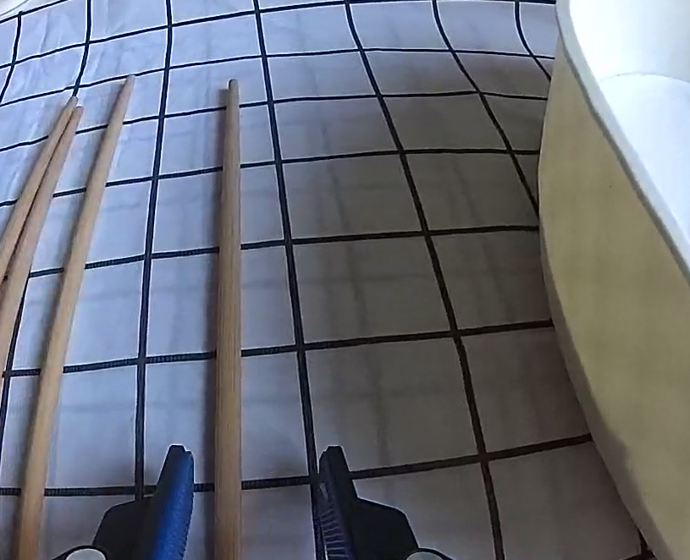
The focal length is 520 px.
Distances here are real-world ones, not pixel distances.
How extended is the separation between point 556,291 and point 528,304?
0.080 feet

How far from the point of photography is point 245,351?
0.15 metres

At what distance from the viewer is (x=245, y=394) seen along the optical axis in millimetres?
140

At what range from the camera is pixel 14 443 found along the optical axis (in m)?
0.12

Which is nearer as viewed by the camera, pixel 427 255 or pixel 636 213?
pixel 636 213

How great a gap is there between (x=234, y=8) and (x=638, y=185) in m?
0.24

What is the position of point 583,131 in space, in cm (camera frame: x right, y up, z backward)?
(5.3, 3.3, -10.3)

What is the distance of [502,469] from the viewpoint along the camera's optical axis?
0.433 feet

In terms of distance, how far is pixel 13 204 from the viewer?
17.8 centimetres

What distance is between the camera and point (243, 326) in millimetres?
152

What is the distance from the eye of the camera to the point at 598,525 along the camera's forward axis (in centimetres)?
12.3

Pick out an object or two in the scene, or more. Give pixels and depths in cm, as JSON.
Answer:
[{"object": "single pale wooden chopstick", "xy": [229, 395], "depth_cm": 13.9}, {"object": "cream oval tray", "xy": [659, 310], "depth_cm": 8.3}, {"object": "white checked cloth", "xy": [379, 209], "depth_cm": 18.1}]

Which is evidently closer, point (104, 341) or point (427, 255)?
point (104, 341)

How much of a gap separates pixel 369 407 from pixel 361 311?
0.100ft

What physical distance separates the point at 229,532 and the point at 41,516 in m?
0.05

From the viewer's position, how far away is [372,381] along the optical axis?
145 millimetres

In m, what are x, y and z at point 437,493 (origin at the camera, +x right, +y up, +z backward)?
(0.026, -0.055, -0.128)

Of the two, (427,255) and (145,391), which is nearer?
(145,391)
